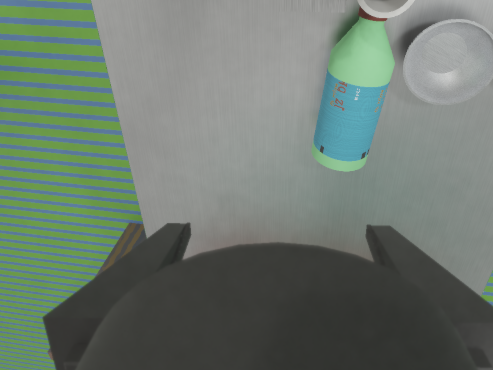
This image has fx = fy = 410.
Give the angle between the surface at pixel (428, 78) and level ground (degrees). 45°
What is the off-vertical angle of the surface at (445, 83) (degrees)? 43°
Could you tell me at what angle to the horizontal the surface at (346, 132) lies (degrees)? 2°
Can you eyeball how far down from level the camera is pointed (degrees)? 49°
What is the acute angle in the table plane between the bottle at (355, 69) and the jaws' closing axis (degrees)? 84°
